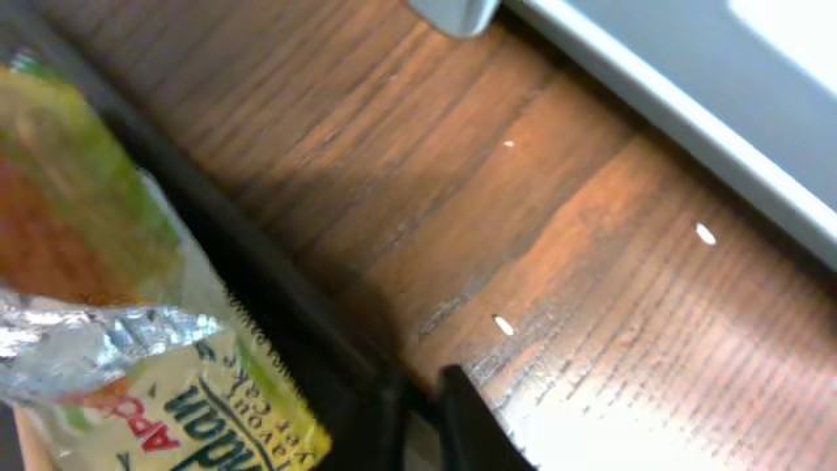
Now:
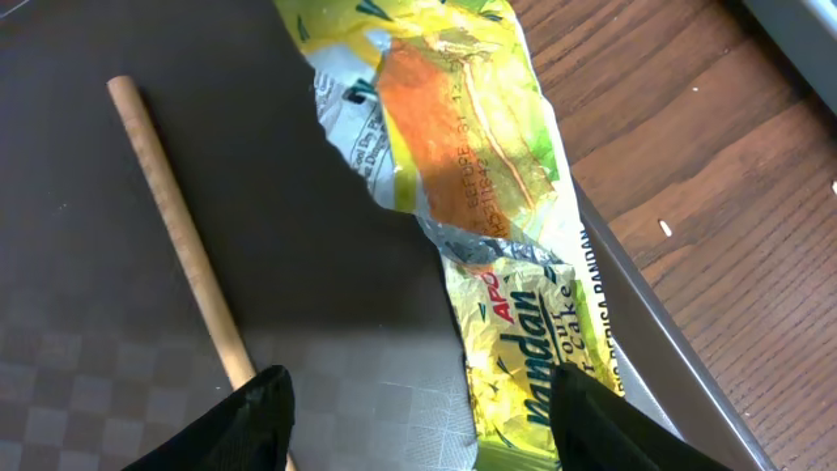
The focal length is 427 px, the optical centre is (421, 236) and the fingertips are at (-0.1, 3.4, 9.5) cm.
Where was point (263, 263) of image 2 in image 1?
out of view
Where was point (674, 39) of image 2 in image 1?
[470, 89]
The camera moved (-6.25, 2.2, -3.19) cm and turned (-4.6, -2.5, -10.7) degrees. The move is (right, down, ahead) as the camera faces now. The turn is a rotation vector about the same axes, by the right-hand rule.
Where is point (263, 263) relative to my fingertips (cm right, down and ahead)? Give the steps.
In image 1: out of view, so can't triangulate
Depth ≈ 14.4 cm
Right of the camera = (x - centre x) × depth / focal length = (263 - 421) × 14.4 / 427 = -5.3 cm
Down from the camera = (y - centre y) × depth / focal length = (263 - 236) × 14.4 / 427 = 0.9 cm
From the fingertips = (right, down, depth) - fingertips = (-5.3, 0.9, 14.4) - (-0.1, 3.4, 9.5) = (-5.2, -2.5, 4.9) cm
Between the fingers? no
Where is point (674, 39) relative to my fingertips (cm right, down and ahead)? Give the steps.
In image 1: (470, 89)
Lens distortion: small
Corrected for the turn = (470, 89) rotated by (4.6, 2.5, 10.7) degrees = (522, 62)
Parallax in x = 522 - 674 = -152 px
Pixels from centre = 522 - 421 = 101 px
Depth = (focal length × move right - pixels from centre × move ahead) / parallax = (427 × (-6.25) - 101 × (-3.19)) / (-152) = (-2668.75 - (-322.19)) / (-152) = -2346.56 / (-152) = 15.4 cm
Right of the camera = (x - centre x) × depth / focal length = (674 - 421) × 15.4 / 427 = 9.1 cm
Down from the camera = (y - centre y) × depth / focal length = (39 - 236) × 15.4 / 427 = -7.1 cm
From the fingertips = (right, down, depth) - fingertips = (9.1, -7.1, 15.4) - (-0.1, 3.4, 9.5) = (9.2, -10.5, 5.9) cm
Between the fingers? no
